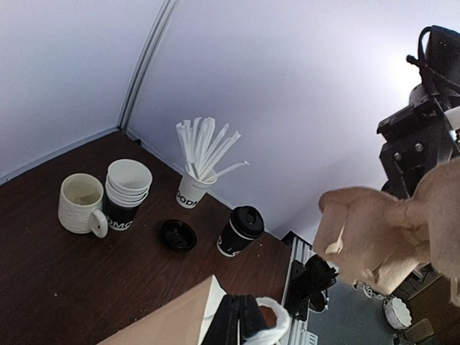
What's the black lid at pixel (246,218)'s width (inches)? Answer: 3.3 inches
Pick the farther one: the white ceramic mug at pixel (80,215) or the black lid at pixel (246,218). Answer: the black lid
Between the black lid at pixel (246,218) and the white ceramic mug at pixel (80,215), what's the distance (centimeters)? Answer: 35.6 centimeters
